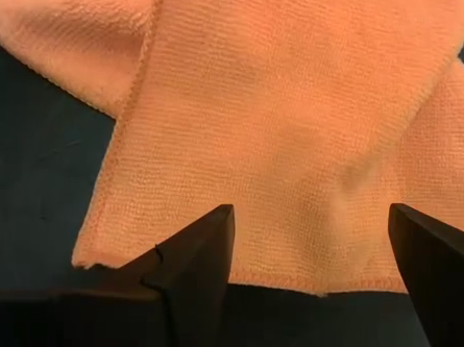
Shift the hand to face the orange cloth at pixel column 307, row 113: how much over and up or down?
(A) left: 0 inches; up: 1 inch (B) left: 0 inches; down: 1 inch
A

